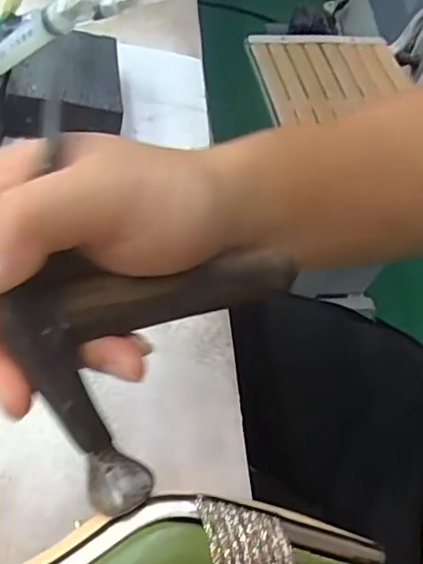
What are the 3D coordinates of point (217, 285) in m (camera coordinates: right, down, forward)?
(0.000, 0.004, 0.225)

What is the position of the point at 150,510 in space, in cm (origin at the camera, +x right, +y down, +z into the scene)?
(-2.5, 9.2, 19.7)

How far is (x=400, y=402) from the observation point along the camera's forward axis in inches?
19.37

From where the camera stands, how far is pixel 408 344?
0.56 m

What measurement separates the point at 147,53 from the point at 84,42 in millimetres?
91

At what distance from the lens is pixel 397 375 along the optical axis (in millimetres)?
516

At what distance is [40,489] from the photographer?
0.835ft

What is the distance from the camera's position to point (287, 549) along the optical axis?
20.4cm

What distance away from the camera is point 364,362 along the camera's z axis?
0.54 meters

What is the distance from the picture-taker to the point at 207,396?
0.32 m

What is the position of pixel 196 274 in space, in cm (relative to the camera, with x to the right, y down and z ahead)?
(-0.8, 0.0, 21.7)

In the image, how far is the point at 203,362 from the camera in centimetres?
33.1

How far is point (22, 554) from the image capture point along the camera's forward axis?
0.765ft
